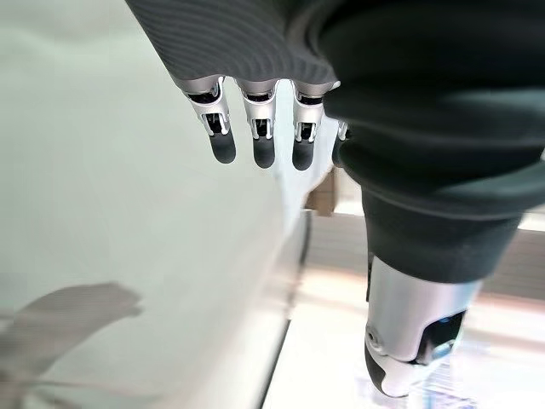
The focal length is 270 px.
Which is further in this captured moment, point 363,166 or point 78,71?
point 78,71

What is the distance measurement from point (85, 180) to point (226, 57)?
0.260 m

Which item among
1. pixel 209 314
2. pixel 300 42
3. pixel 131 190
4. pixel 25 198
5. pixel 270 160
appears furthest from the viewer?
pixel 209 314

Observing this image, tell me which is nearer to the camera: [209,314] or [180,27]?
[180,27]

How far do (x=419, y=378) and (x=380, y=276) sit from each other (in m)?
0.033

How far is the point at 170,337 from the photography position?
16.74 inches

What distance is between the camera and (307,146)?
0.172 metres

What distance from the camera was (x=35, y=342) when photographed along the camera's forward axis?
0.309 meters

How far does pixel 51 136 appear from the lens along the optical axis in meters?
0.236

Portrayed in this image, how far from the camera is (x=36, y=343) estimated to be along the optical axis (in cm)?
31.2

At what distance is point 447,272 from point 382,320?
0.023 m

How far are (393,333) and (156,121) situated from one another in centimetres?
33.7

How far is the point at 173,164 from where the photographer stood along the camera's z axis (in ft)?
1.154

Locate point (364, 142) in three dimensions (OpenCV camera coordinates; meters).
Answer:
(0.019, -0.018, 0.062)

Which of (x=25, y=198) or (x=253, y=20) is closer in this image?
(x=253, y=20)

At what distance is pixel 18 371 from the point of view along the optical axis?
0.329 metres

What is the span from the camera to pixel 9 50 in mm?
196

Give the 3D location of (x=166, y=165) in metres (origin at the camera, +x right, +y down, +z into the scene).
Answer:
(-0.145, -0.073, 0.341)

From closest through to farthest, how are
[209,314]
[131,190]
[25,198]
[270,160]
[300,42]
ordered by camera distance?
[300,42] → [270,160] → [25,198] → [131,190] → [209,314]

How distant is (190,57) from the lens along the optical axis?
82 millimetres

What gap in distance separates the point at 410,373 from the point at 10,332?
1.326ft

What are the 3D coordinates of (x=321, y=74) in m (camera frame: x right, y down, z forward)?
(0.012, -0.045, 0.081)

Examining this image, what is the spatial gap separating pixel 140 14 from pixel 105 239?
11.45 inches
